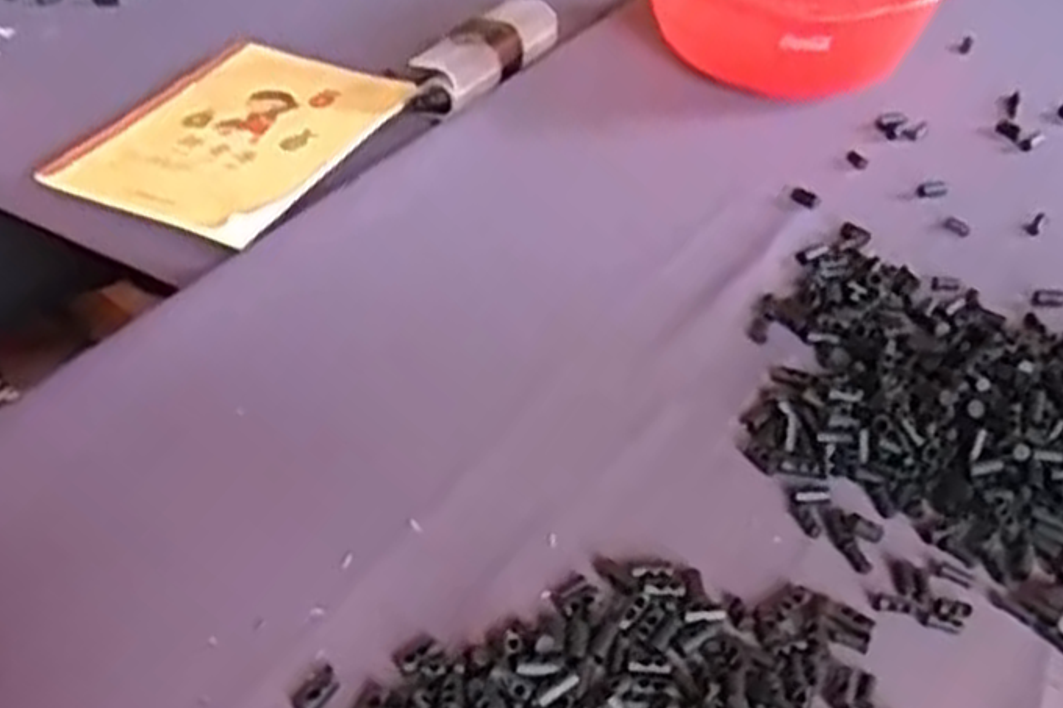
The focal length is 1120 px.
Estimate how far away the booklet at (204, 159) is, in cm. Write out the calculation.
Edge pixels: (35, 179), (419, 85)
Actual size ≈ 25.9 cm
Size in the image = sqrt((419 - 35)^2 + (179 - 85)^2) = 395 px
Distance = focal length * actual size / size in the image = 1120 * 25.9 / 395 = 73.4 cm
